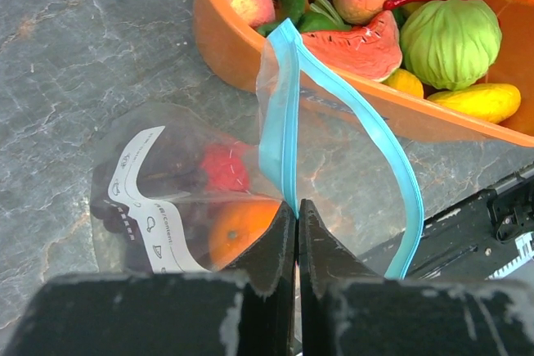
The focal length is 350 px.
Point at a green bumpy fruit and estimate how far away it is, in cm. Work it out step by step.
Location: (449, 32)
Endpoints: (401, 44), (500, 44)
Size in pixels = 500 - 401 = 99 px
True size ~ 9.0 cm
Depth = focal length * true size / size in pixels = 350 * 9.0 / 99 = 31.8 cm
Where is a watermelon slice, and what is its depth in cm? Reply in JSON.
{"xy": [361, 51], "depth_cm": 32.8}
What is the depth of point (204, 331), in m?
0.03
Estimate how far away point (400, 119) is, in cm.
32.5
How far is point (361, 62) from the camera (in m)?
0.32
